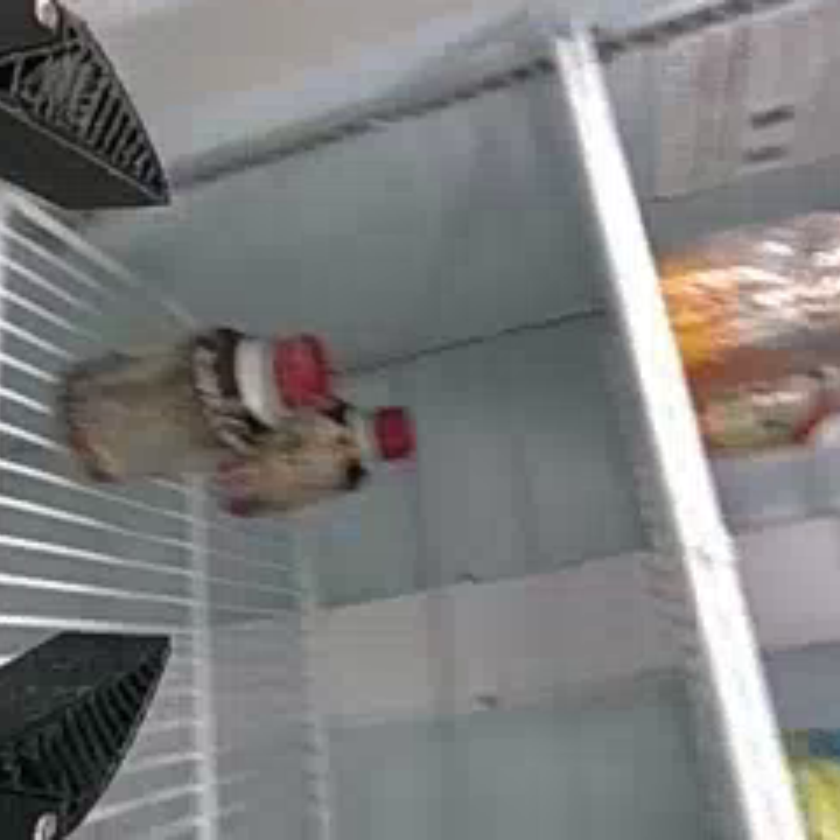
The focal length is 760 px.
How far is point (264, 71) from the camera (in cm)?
33.7
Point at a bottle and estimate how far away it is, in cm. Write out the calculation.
Position in the image: (176, 407)
Endpoints: (66, 436), (328, 371)
Size in pixels = sqrt((328 - 66)^2 + (436 - 371)^2) = 270 px
True size ≈ 12.9 cm
Distance from the camera = focal length * true size / size in pixels = 760 * 12.9 / 270 = 36.3 cm
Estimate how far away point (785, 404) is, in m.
0.43
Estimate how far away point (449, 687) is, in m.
0.57
